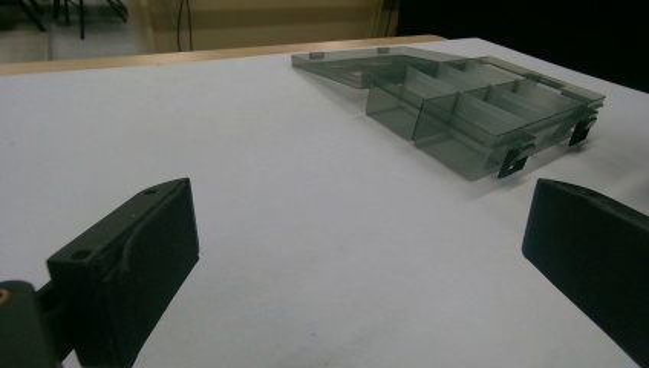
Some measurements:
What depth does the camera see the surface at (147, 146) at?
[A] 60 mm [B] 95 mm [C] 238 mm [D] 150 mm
C
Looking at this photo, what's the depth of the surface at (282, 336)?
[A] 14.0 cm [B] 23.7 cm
A
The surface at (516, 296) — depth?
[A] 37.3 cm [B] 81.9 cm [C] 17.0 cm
C
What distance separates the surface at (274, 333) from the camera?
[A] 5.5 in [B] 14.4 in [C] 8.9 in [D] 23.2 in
A
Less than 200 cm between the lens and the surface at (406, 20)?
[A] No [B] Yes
B
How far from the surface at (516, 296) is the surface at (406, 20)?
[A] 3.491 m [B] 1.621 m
B
